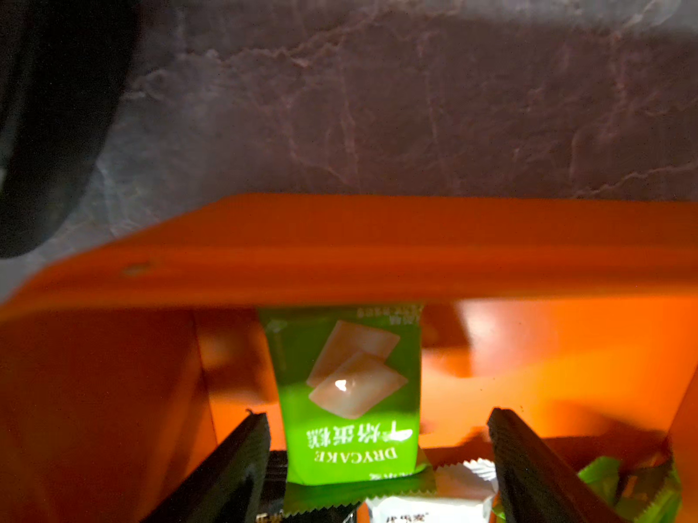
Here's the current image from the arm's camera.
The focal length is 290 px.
Which side of the white packet at x=460, y=502 needs a block so the green packet at x=344, y=353 can't slide sideways into it, left or right, from the camera's view? Left.
Which direction, left or right from the camera's perspective, does the green packet at x=344, y=353 travel if someone pushes it directly away from the white packet at x=460, y=502? Left.
Counting pixel rows from the top of the image, which of the green packet at x=344, y=353 or the white packet at x=460, y=502 has the lower row index? The green packet.
